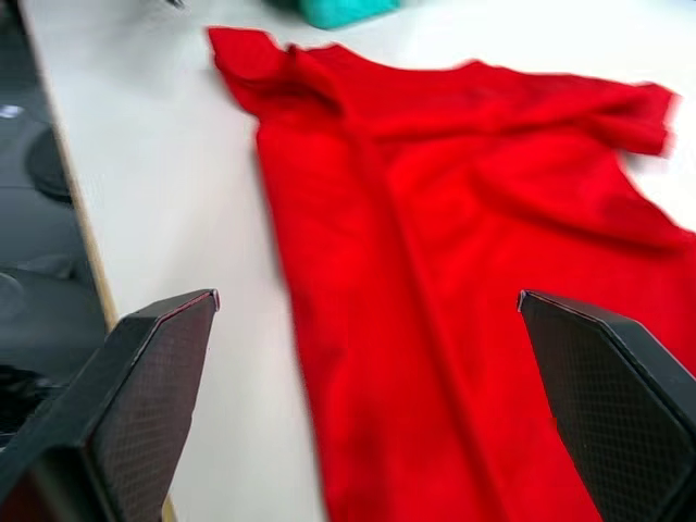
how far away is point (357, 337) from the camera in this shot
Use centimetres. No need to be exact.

Point (357, 337) sits 21 cm from the camera.

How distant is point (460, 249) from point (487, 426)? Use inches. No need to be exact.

The segment joining point (487, 426) and point (460, 249) has a length of 4 in.

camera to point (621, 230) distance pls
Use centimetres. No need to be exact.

From the lens, point (621, 230) is about 26 cm away.

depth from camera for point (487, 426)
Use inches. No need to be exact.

The range from the camera to point (487, 426) is 7 in.

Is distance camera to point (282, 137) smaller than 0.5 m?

yes

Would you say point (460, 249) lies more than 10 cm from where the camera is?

yes

